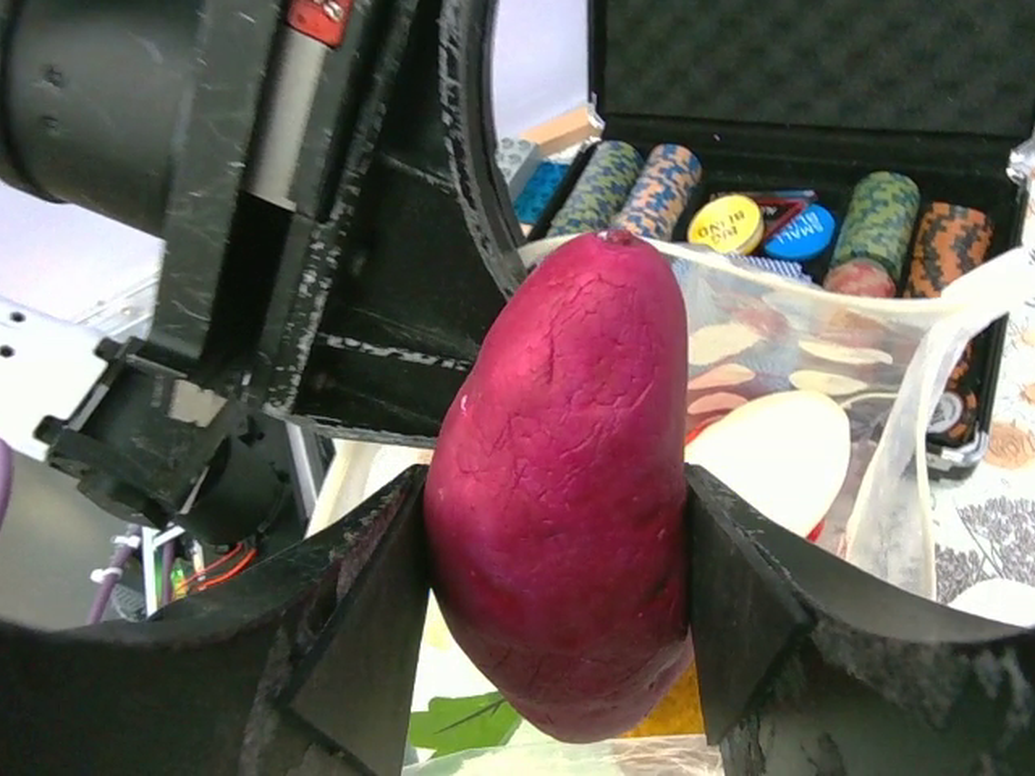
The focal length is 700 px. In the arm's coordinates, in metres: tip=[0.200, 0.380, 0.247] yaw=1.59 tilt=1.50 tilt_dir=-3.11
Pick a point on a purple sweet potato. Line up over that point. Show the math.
Purple sweet potato: at (555, 492)
Spot straight below the gripper: (688, 709)
Offset right in the image ≈ 0.011 m (measured parallel to the ground, though from here the point appears left of the landing spot)
Offset up in the image ≈ -0.022 m (measured parallel to the ground, though from here the point appears above the landing spot)
Image right, in the arm's axes = (cos(yaw), sin(yaw)) = (cos(1.59), sin(1.59)) = (-0.019, 1.000)
Image up, in the arm's axes = (-sin(yaw), cos(yaw)) = (-1.000, -0.019)
Move = offset right × image right + offset up × image up = 0.011 × (-0.019, 1.000) + (-0.022) × (-1.000, -0.019) = (0.022, 0.011) m
New position = tip + move = (0.200, 0.380) + (0.022, 0.011) = (0.222, 0.391) m
Length of the move = √(0.022² + 0.011²) = 0.025 m
Lined up before the move (within 0.02 m)? 0.025 ≥ 0.02, so no
